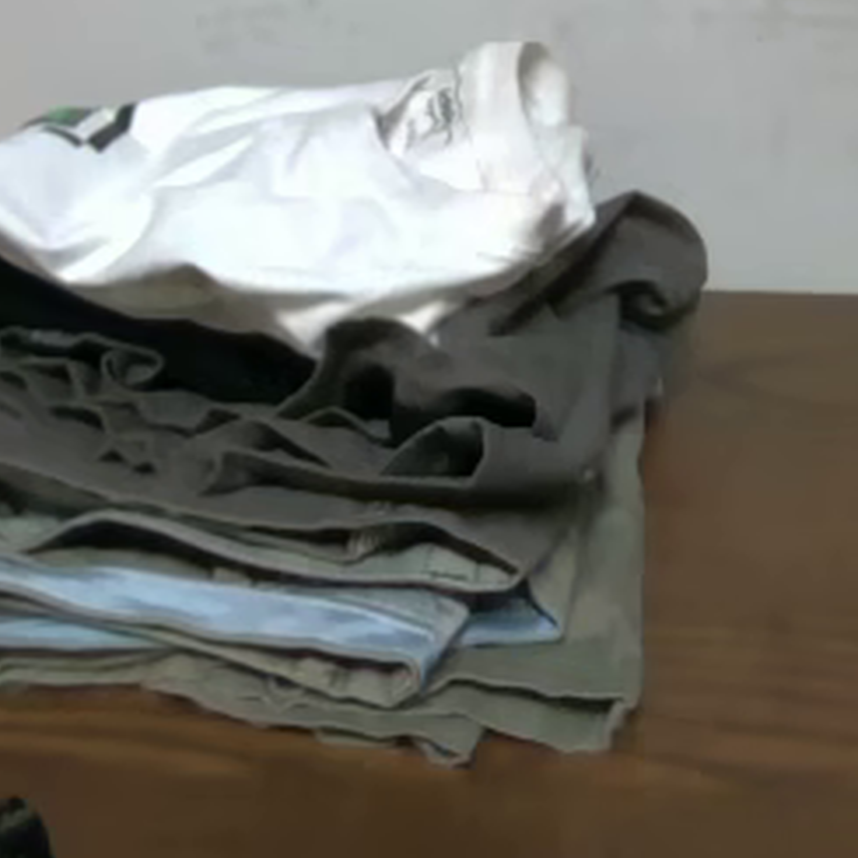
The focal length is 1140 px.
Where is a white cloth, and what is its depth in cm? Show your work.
Pixel: (243, 208)
Edges: (11, 260), (585, 169)
Span in the image = √((585 - 11)² + (260 - 169)²) = 581 px
Actual span ≈ 19.5 cm
Distance from the camera = focal length · actual span / span in the image = 1140 · 19.5 / 581 = 38.3 cm
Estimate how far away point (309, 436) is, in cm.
34.6
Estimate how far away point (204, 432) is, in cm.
36.5
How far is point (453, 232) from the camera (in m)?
0.376
